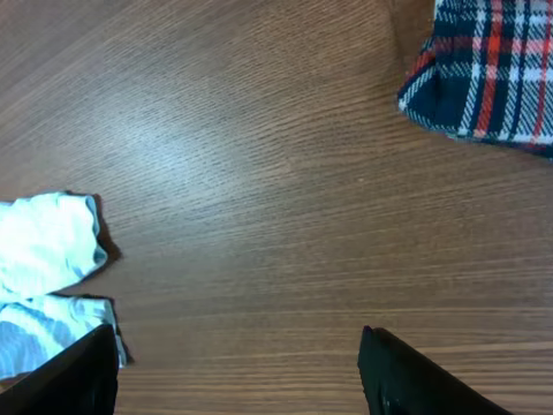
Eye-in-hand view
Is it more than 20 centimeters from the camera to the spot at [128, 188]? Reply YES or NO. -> YES
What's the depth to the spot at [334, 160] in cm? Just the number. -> 23
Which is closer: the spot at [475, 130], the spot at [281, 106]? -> spot at [475, 130]
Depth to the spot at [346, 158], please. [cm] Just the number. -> 22
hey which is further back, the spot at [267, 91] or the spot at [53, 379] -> spot at [267, 91]
